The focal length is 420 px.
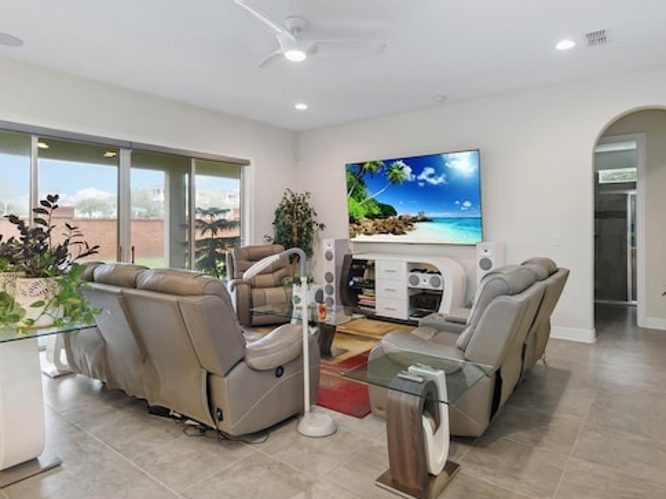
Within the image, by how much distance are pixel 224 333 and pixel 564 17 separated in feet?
10.8

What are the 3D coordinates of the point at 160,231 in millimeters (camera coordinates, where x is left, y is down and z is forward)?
(2115, -214, 5406)

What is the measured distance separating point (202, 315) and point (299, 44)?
2.08 metres

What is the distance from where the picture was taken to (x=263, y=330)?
198 inches

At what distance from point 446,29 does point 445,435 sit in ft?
9.82

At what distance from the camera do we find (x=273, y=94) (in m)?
5.07

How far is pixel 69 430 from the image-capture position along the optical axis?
2661 mm

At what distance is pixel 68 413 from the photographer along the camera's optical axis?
2913 mm

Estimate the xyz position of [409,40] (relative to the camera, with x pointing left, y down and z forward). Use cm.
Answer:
(-65, -175, 358)

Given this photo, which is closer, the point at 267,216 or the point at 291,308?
the point at 291,308

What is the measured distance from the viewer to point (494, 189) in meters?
5.01

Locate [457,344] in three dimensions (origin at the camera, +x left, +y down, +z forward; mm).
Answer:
(-727, 552, 2405)

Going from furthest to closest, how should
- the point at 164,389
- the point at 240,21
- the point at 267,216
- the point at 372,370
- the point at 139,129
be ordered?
the point at 267,216, the point at 139,129, the point at 240,21, the point at 164,389, the point at 372,370

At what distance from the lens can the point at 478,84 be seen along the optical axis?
15.1 ft

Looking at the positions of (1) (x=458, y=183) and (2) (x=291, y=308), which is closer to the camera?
(2) (x=291, y=308)

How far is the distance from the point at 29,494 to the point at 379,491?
5.35 ft

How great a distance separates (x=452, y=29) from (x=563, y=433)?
9.92 ft

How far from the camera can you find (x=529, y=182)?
15.6ft

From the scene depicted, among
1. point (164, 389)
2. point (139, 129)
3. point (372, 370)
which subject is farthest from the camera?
point (139, 129)

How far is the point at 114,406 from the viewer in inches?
119

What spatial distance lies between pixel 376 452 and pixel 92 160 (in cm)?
436

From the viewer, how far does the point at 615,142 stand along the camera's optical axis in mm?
5207

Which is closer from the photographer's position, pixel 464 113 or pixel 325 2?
pixel 325 2
